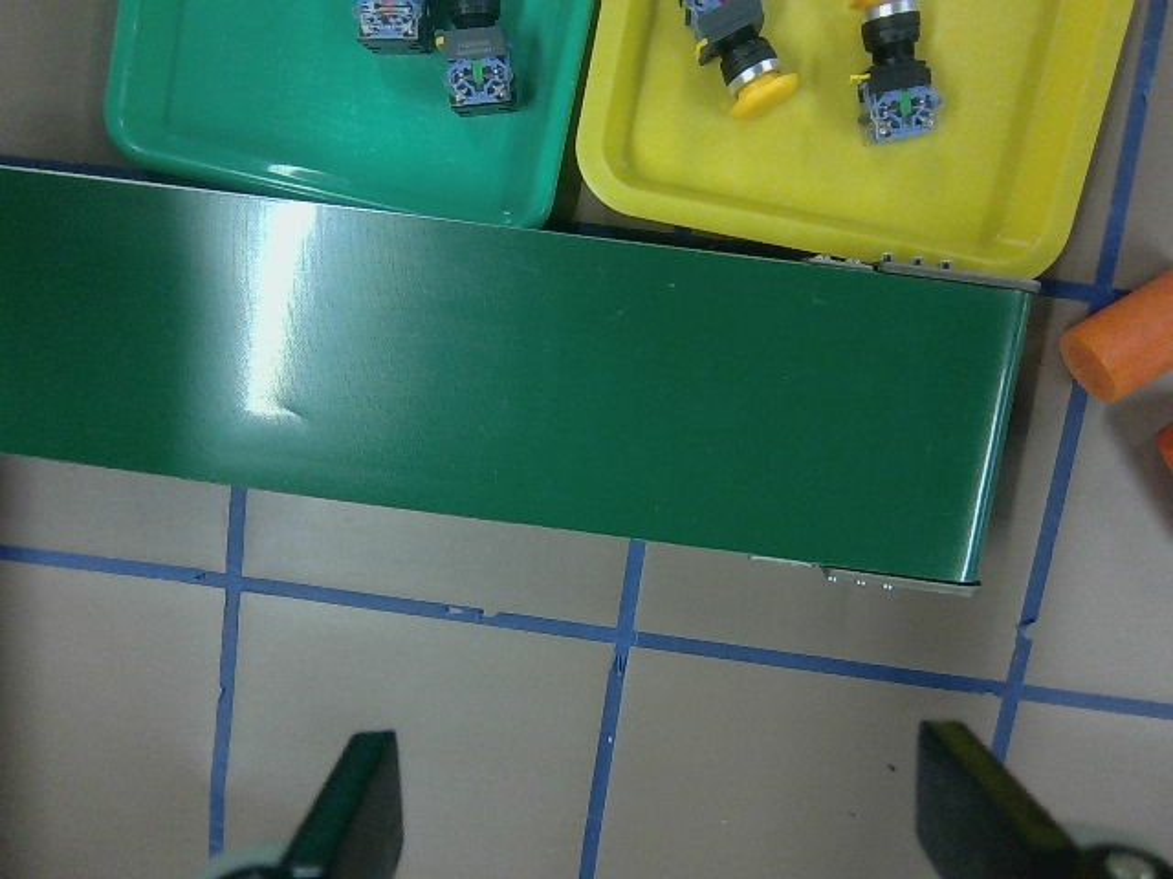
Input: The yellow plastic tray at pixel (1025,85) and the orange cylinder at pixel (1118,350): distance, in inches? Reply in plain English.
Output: In the real scene, the yellow plastic tray at pixel (1025,85) and the orange cylinder at pixel (1118,350) are separated by 6.0 inches, point to point.
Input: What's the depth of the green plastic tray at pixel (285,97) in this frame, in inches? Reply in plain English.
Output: From the look of it, the green plastic tray at pixel (285,97) is 19.0 inches from the camera.
